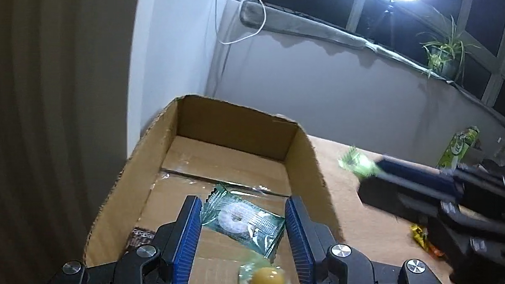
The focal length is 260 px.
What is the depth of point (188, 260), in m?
0.085
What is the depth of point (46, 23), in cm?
13.0
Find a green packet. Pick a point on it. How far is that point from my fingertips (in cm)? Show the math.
Where the fingertips would meet: at (243, 204), depth ≈ 13.1 cm
Green packet: at (226, 213), depth ≈ 11.5 cm
Ahead = object depth - fingertip depth = 11.5 - 13.1 = -1.6 cm
Right of the fingertips ≈ -0.8 cm
Down from the fingertips ≈ 0.1 cm
Total distance = sqrt(ahead^2 + right^2 + down^2) = sqrt((-1.6)^2 + (-0.8)^2 + 0.1^2) = 1.8 cm
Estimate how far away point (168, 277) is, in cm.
7.0
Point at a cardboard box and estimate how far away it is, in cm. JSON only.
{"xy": [201, 142], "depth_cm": 33.8}
